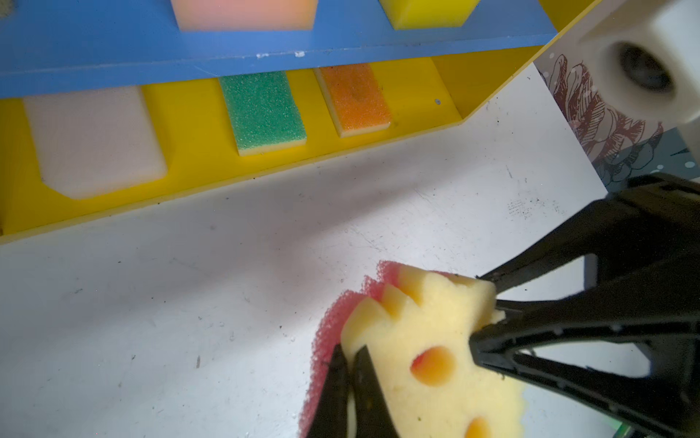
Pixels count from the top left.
is the spot at 504,422 nearer to camera compared to the spot at 617,184
Answer: Yes
I need to know which of the spot at 535,260 and the spot at 460,23 is farther from the camera.
Answer: It would be the spot at 460,23.
Give the 3D distance separating the spot at 617,184 and the spot at 504,422.
Answer: Approximately 62.0 cm.
Let me know the depth of the spot at 382,294.
Answer: It's about 10.3 cm away.
How far into the scene is the spot at 422,201, counting from the camera?
Answer: 31.8 cm or so.
